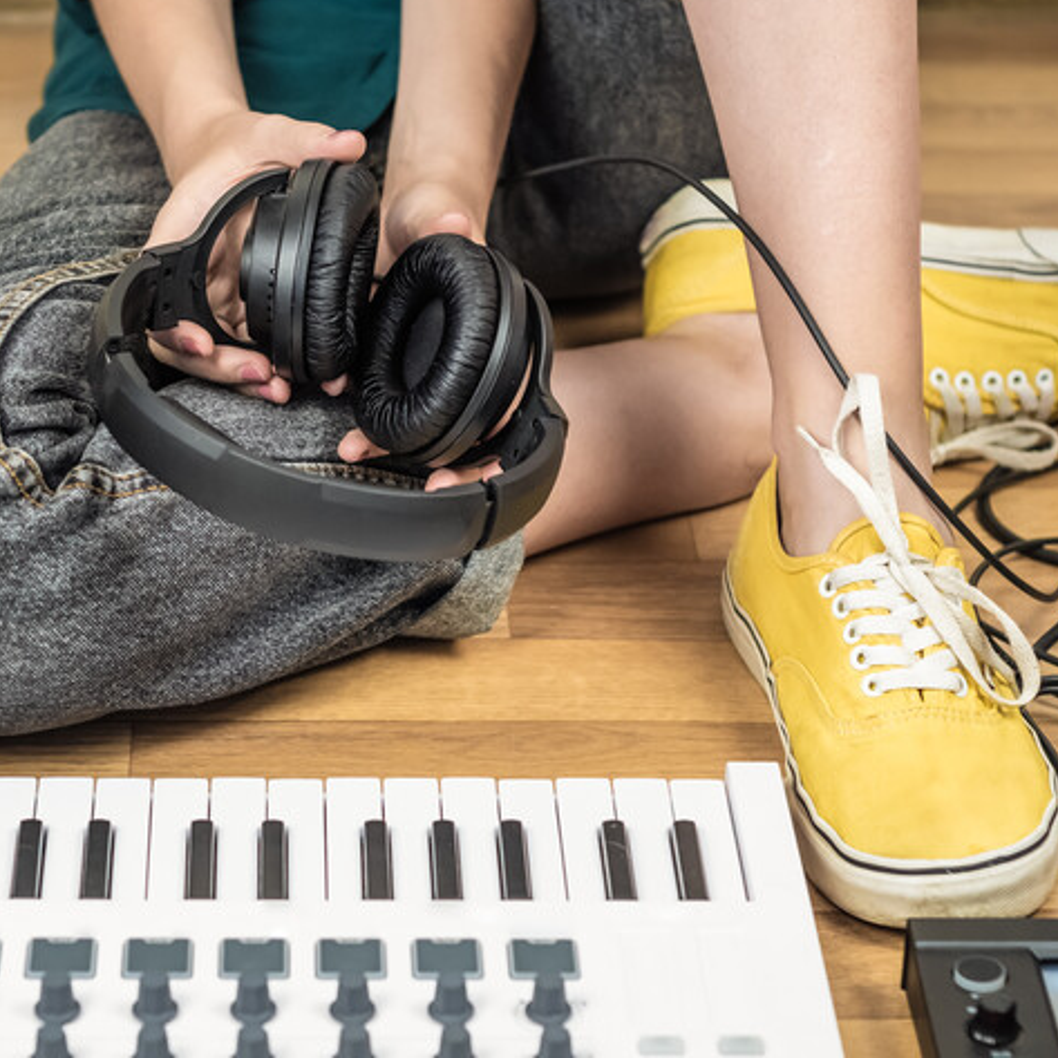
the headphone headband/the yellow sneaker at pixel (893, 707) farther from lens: yellow sneaker
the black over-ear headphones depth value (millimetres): 1056
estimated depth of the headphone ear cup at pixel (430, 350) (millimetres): 1058
